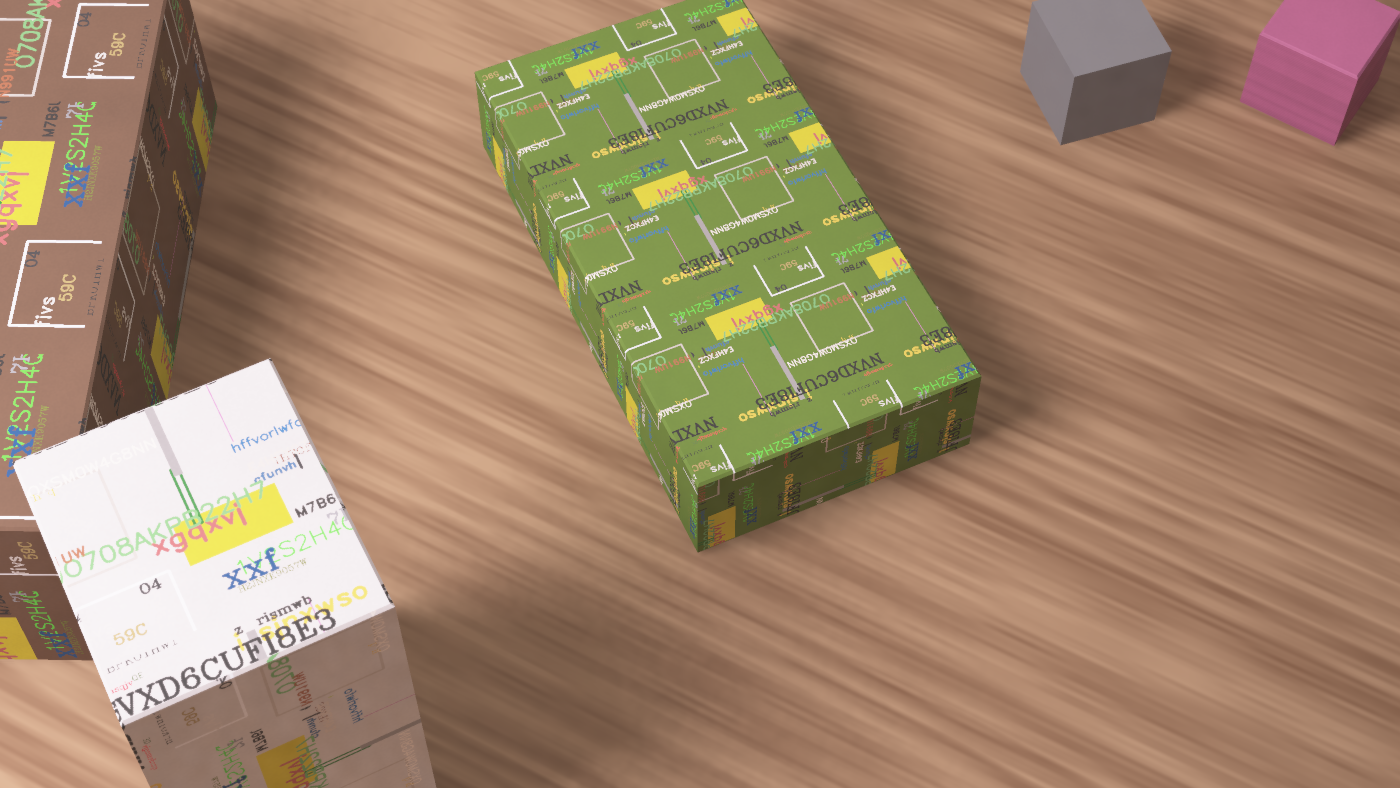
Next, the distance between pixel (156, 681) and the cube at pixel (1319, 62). 16.8 inches
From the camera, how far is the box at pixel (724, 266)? 27.1 inches
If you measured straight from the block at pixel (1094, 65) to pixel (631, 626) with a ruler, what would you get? 9.3 inches
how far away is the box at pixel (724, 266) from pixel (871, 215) 1.9 inches
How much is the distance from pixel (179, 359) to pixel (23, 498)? 4.8 inches
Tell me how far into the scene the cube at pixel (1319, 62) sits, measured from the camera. 29.0 inches
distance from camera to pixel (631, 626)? 26.1 inches
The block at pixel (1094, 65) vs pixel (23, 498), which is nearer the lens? pixel (23, 498)
